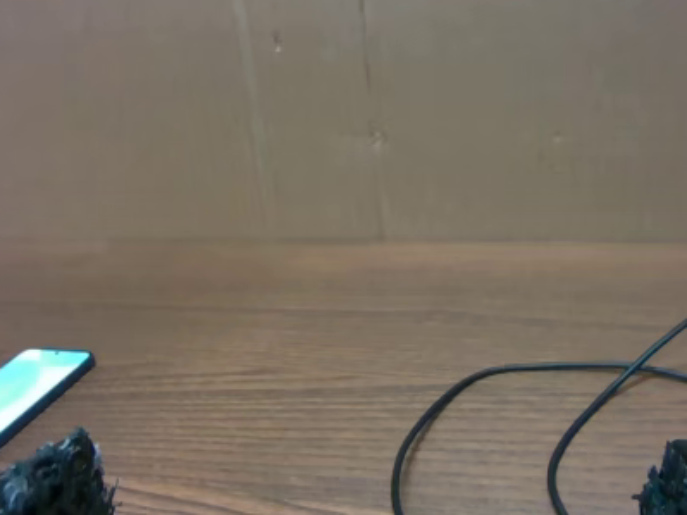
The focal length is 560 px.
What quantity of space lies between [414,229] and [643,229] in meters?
0.25

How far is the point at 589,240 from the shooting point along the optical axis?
58.5 cm

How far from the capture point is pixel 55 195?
0.78 metres

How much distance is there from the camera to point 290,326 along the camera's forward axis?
1.669ft

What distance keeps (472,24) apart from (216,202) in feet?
1.20

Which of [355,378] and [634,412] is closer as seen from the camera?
[634,412]

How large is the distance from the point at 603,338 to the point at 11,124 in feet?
2.46

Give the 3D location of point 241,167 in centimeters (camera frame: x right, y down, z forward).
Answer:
(-11.9, -10.6, 67.7)

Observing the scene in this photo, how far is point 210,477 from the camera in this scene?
35.5 cm

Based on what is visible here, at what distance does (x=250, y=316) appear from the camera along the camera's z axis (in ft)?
1.76

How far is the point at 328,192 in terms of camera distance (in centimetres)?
65.6

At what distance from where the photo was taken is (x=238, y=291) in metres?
0.58

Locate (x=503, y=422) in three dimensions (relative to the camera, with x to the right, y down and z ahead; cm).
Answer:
(10.6, 10.9, 35.9)

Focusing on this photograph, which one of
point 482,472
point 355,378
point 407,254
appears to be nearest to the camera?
point 482,472

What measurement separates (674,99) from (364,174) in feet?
1.06

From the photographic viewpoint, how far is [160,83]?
0.67m

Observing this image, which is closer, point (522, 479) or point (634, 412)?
point (522, 479)

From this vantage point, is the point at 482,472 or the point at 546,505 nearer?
the point at 546,505

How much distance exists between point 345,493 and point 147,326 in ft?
0.97

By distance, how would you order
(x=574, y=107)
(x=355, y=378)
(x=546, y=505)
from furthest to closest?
(x=574, y=107)
(x=355, y=378)
(x=546, y=505)

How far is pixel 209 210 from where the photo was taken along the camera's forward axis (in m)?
0.71

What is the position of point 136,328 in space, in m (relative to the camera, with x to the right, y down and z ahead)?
(-0.194, 0.067, 0.544)

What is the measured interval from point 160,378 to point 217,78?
0.35m
